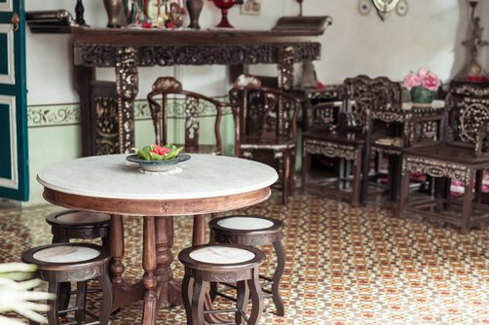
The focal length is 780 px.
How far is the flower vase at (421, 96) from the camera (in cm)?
731.6
